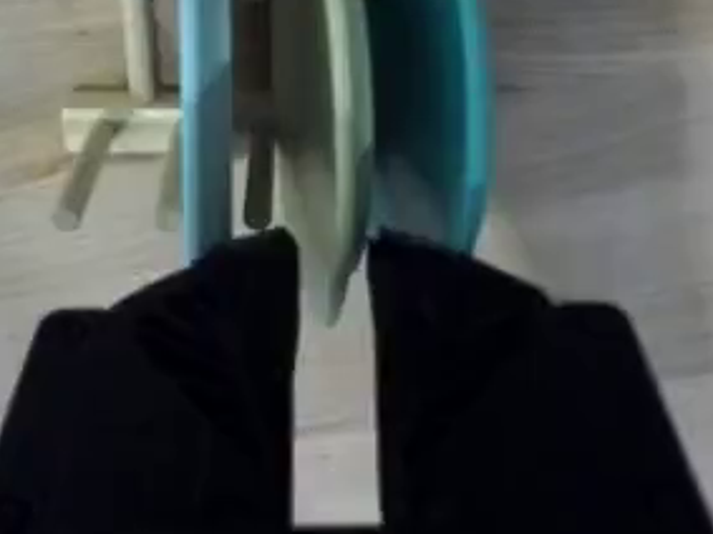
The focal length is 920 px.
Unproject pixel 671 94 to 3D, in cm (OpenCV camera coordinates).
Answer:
(10.4, -5.8, 30.6)

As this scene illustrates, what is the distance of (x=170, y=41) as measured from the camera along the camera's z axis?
282mm

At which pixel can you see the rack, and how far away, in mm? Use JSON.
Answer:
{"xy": [102, 132], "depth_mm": 286}

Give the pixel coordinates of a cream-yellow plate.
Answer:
(321, 49)

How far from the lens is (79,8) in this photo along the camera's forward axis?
0.279 metres

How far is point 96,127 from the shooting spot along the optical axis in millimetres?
286

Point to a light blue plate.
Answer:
[202, 26]

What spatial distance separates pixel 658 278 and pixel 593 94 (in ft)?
0.268

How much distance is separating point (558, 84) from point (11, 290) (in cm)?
20.8

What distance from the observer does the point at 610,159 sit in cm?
31.9

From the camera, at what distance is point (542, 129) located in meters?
0.311

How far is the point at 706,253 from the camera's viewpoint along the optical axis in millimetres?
342

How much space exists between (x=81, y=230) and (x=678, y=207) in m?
0.212

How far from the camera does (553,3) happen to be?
0.940 ft

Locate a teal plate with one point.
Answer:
[434,36]

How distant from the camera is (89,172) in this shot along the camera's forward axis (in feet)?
0.973

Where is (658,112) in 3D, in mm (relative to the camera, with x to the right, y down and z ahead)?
(101, -52, 309)

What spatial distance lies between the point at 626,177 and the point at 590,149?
1.8cm
